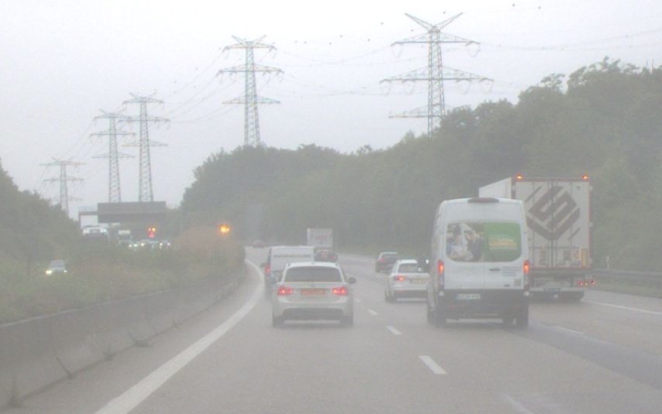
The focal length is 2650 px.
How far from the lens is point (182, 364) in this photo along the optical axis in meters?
36.7

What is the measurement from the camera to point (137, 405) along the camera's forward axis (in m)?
27.0

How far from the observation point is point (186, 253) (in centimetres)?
6263

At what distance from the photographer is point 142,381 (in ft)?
104

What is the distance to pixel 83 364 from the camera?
32.4 metres

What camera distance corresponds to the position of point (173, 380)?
3256cm
